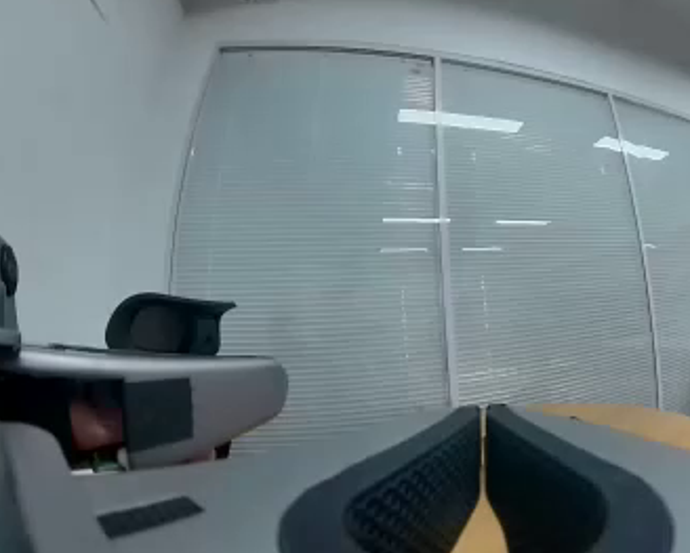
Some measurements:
The distance from the camera to pixel <327, 314> is one hundred twenty-two centimetres.
Measured point to point, pixel <371, 192> and pixel <327, 314> are fifty centimetres apart.
From the lens, pixel <661, 106> is about one hundred twenty centimetres away.
In this image, the depth of pixel <221, 347> is roughly one hundred twenty-three centimetres.
In the real scene, pixel <221, 347> and pixel <661, 106> are separated by two hundred eighty centimetres, point to point.
A straight line from pixel <579, 362> to pixel <379, 49> would be one hundred seventy-four centimetres long.
The photo places pixel <371, 192> at a depth of one hundred twenty-seven centimetres.
The distance from the camera to pixel <339, 3> comes out to one hundred forty-five centimetres.
